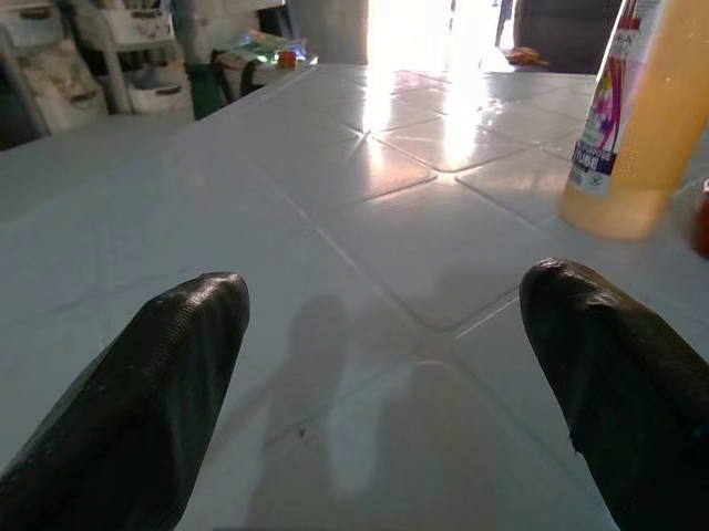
Operator: How far does the camera sit from point (661,232)?
Robot: 0.259 meters.
Operator: Range to point (22,83)?
Robot: 1.321 meters.
Operator: camera to point (487,163) distance pls
Robot: 0.351 meters.
Operator: Report the depth value at point (637,215).
Robot: 0.241 meters.
Operator: Does point (209,208) appear deeper in the image than point (155,332)?
Robot: Yep.
Operator: Measure the straight-line distance from point (661,232) to point (637,215).
Robot: 0.031 meters.
Operator: What's the camera depth reading for point (566,230)?
Robot: 0.258 meters.
